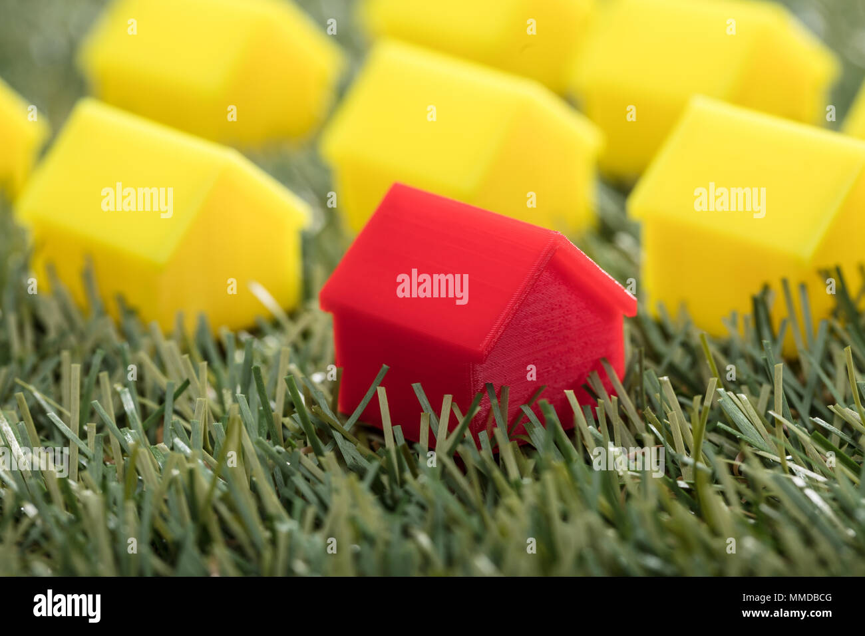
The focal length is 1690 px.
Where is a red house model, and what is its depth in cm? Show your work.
Position in the image: (467, 311)
Edge pixels: (319, 299), (633, 314)
Span in pixels = √((633 − 319)² + (314 − 299)²) = 314 px
Physical span ≈ 3.1 cm
Distance = focal length × physical span ÷ span in pixels = 1690 × 3.1 ÷ 314 = 16.7 cm
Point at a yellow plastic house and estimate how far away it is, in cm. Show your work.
Position in the image: (161, 221)
Edge pixels: (34, 174), (299, 270)
Span in pixels = √((299 − 34)² + (270 − 174)²) = 282 px
Physical span ≈ 3.2 cm
Distance = focal length × physical span ÷ span in pixels = 1690 × 3.2 ÷ 282 = 19.2 cm
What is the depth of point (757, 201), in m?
0.180
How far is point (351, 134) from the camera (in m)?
0.212
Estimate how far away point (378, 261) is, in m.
0.168
